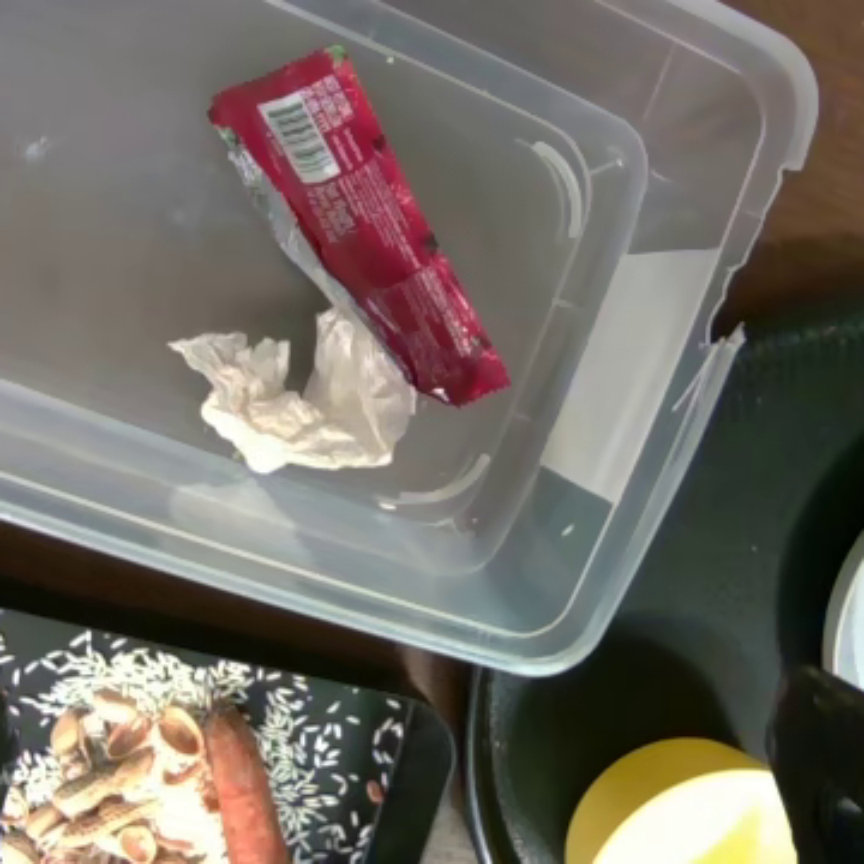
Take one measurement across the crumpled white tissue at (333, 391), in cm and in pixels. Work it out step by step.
Actual size ≈ 7.4 cm
Endpoints: (202, 419), (405, 377)
Size in pixels = √((405 − 202)² + (419 − 377)²) = 207 px
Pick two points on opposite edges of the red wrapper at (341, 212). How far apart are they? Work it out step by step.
Actual size ≈ 12.8 cm
Endpoints: (272, 73), (436, 399)
Size in pixels = √((436 − 272)² + (399 − 73)²) = 365 px
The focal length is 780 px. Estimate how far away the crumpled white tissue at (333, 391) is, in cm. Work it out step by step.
Distance from the camera = focal length × actual size / size in pixels = 780 × 7.4 / 207 = 27.9 cm
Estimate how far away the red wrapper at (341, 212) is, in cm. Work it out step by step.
Distance from the camera = focal length × actual size / size in pixels = 780 × 12.8 / 365 = 27.4 cm
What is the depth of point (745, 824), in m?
0.342
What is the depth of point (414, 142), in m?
0.293
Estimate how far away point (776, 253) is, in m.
0.323
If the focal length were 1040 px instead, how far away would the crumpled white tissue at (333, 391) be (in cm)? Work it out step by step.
Distance from the camera = focal length × actual size / size in pixels = 1040 × 7.4 / 207 = 37.2 cm
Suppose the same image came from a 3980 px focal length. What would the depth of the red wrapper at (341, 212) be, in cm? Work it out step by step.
Distance from the camera = focal length × actual size / size in pixels = 3980 × 12.8 / 365 = 139.6 cm
